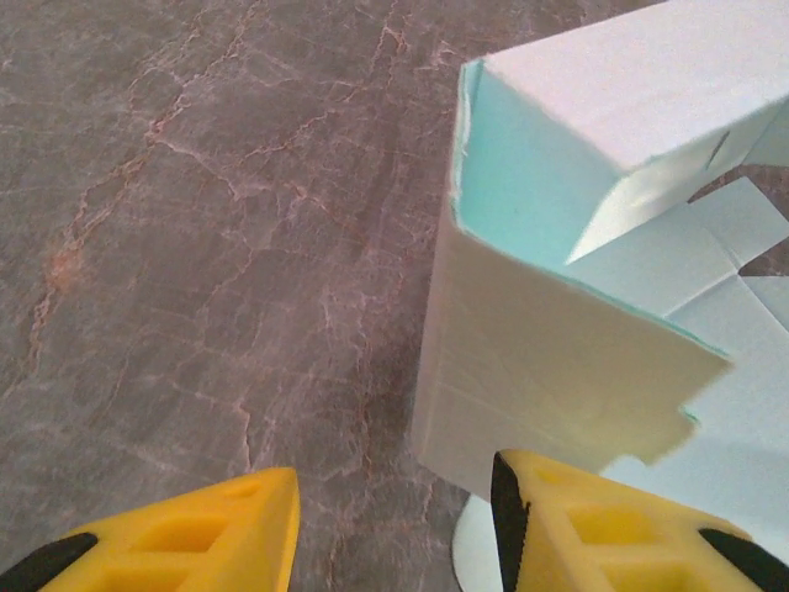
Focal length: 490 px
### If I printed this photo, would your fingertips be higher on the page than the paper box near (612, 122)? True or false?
False

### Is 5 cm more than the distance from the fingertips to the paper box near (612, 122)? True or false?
False

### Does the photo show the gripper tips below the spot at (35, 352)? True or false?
True

